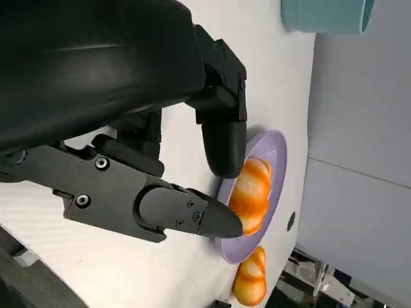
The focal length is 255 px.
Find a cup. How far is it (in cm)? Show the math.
Location: (324, 14)
Edge pixels: (281, 17), (369, 17)
Size in pixels = 369 − 281 = 88 px
True size ≈ 10.6 cm
Depth = focal length × true size / size in pixels = 255 × 10.6 / 88 = 30.7 cm
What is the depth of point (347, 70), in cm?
47.1
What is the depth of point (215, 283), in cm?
38.0
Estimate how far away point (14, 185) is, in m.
0.133
